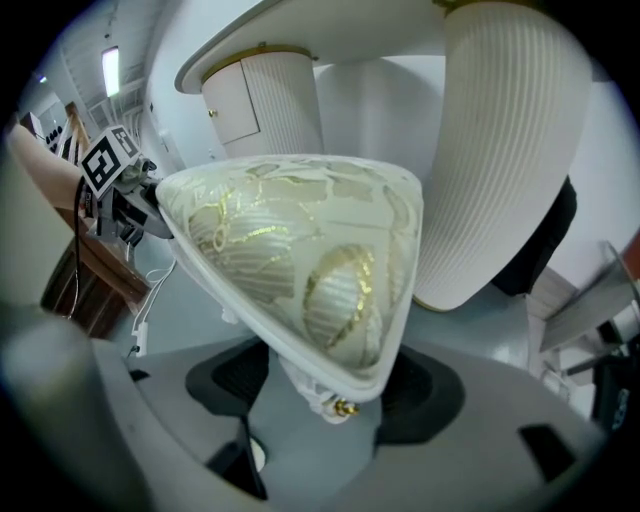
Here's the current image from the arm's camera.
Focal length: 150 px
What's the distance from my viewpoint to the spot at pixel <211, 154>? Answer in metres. 1.31 m
